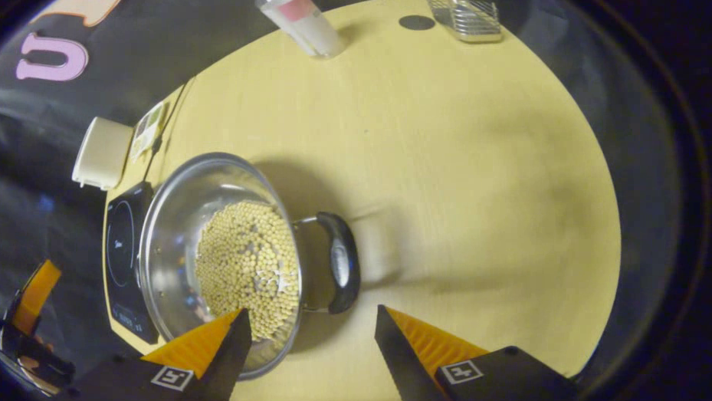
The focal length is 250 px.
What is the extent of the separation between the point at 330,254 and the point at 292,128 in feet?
0.66

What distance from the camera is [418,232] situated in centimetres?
20.9

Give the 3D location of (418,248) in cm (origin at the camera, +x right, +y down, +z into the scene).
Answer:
(5.5, 4.6, 20.6)

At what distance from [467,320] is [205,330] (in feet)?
0.66

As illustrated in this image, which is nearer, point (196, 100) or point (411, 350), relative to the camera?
point (411, 350)

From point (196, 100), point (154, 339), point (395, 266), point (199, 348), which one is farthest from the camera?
point (196, 100)

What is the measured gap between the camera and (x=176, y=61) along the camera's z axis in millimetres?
371

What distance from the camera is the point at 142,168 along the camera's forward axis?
1.395 feet

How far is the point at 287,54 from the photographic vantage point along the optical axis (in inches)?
13.08

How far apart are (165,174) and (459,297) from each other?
521 mm

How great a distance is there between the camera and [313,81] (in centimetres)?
29.2

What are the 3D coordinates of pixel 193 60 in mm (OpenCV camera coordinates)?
(-355, -390, 392)

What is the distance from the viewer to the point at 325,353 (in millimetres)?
203

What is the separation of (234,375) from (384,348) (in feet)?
0.28

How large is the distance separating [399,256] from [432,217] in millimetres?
48

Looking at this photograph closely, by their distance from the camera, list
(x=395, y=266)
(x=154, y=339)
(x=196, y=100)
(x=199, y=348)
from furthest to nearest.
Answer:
1. (x=196, y=100)
2. (x=154, y=339)
3. (x=395, y=266)
4. (x=199, y=348)

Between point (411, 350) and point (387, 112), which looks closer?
point (411, 350)

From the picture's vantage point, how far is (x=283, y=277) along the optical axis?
9.37 inches

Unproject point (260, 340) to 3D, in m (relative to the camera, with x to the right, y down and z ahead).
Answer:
(-0.101, 0.180, 0.220)

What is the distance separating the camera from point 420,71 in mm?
245

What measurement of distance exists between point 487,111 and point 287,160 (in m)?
0.23

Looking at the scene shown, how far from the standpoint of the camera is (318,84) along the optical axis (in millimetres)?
288

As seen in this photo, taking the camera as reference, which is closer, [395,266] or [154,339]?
[395,266]
